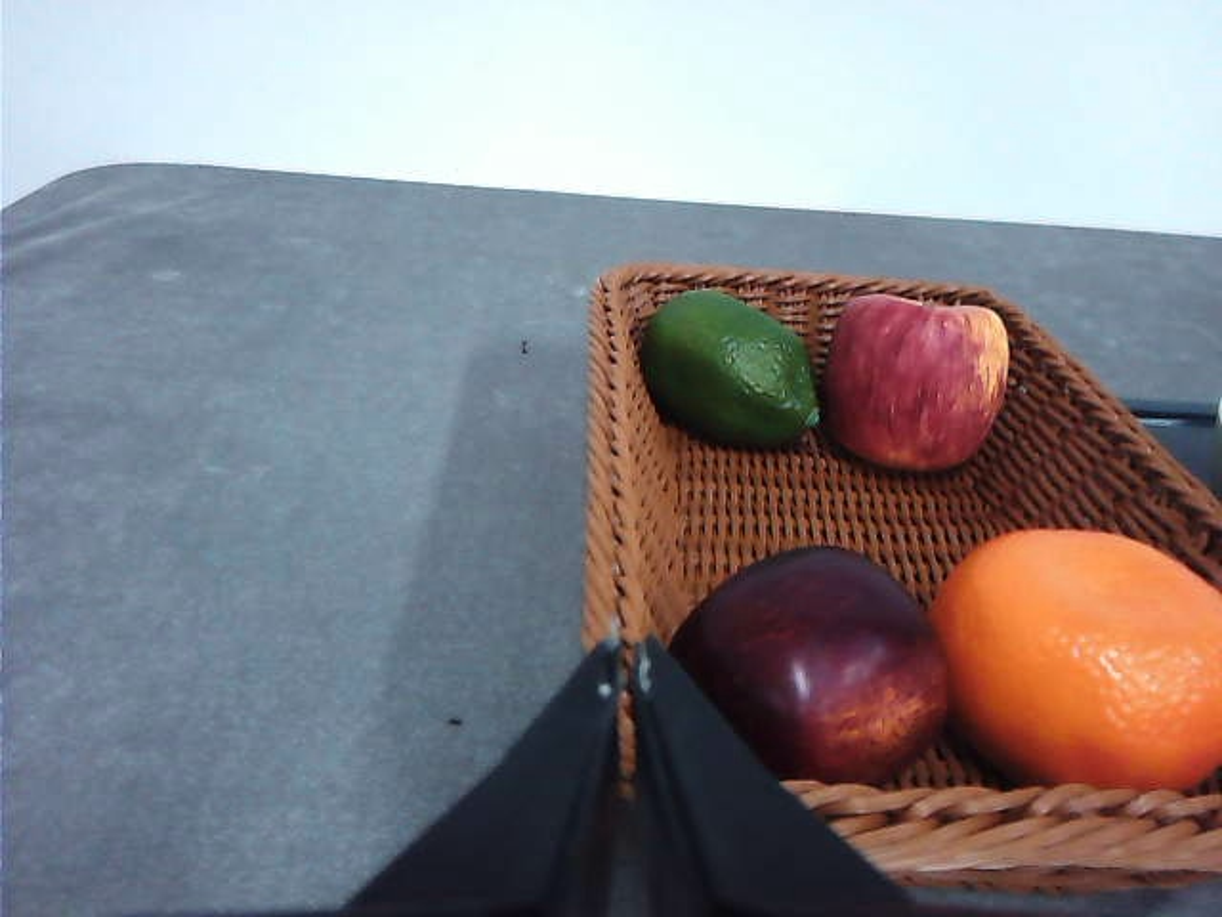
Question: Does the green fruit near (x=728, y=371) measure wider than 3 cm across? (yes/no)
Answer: Yes.

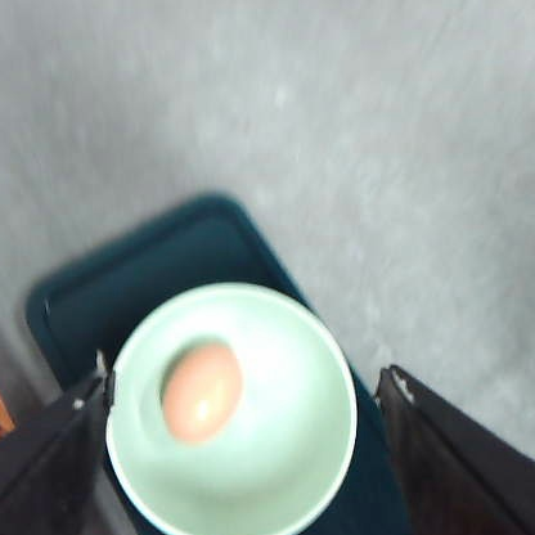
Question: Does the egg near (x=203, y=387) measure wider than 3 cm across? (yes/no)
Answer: Yes.

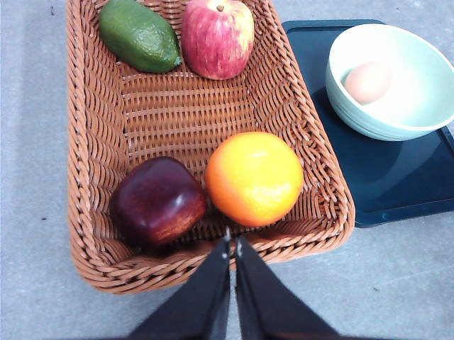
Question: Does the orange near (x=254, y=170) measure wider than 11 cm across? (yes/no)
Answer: No.

